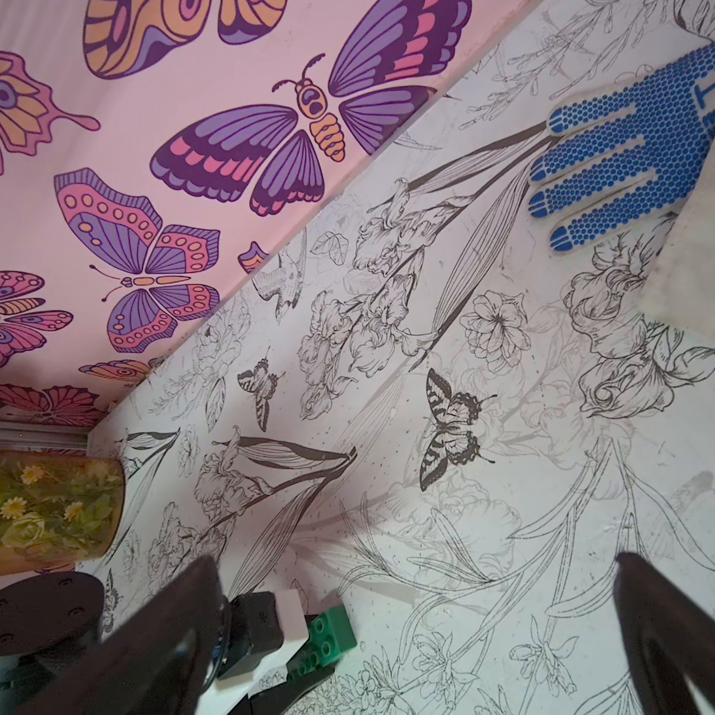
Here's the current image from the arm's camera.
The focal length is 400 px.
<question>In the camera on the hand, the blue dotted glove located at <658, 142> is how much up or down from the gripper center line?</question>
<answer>The vertical component of the blue dotted glove located at <658, 142>'s offset from the gripper axis, in the wrist image, is 8.4 centimeters up.</answer>
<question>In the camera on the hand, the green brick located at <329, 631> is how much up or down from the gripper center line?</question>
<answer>The vertical component of the green brick located at <329, 631>'s offset from the gripper axis, in the wrist image, is 24.5 centimeters down.</answer>
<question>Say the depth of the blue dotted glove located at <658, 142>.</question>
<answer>Seen from the camera, the blue dotted glove located at <658, 142> lies at a depth of 26.6 centimeters.</answer>
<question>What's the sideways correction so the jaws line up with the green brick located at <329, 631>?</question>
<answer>With respect to the gripper tips, the lateral displacement of the green brick located at <329, 631> is 7.1 centimeters to the left.</answer>
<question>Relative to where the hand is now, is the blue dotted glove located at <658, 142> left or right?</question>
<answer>Horizontally, the blue dotted glove located at <658, 142> is offset from the gripper to the right.</answer>
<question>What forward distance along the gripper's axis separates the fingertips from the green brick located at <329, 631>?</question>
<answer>The along-axis distance from the fingertips to the green brick located at <329, 631> works out to 13.1 centimeters.</answer>
